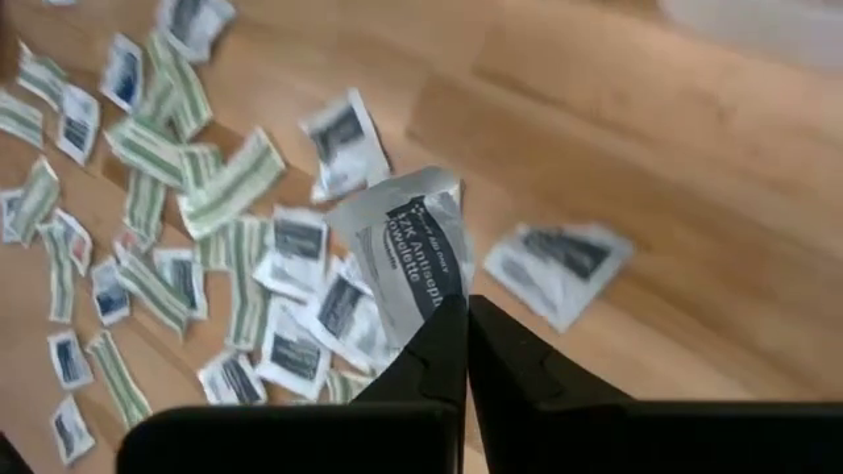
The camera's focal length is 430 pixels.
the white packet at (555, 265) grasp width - 4.5 cm
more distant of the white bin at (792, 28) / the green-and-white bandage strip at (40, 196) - the green-and-white bandage strip
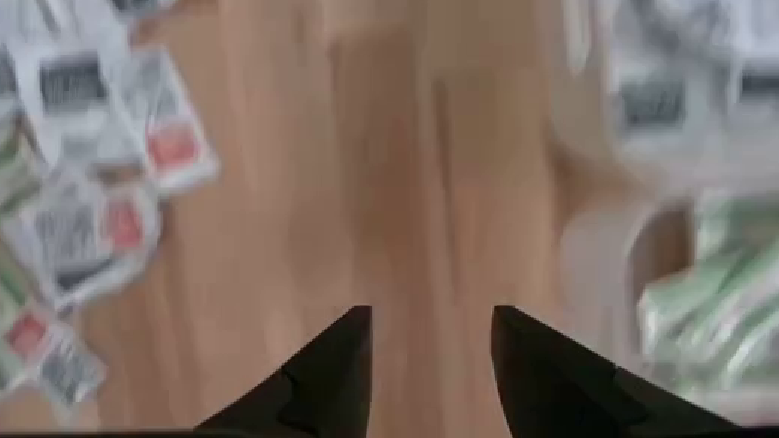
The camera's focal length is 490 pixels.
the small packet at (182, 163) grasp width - 2.5 cm
